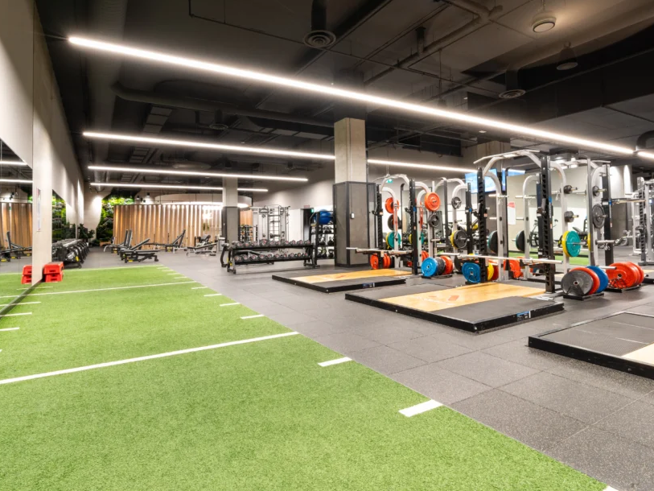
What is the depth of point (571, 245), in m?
5.203
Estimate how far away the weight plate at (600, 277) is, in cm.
530.5
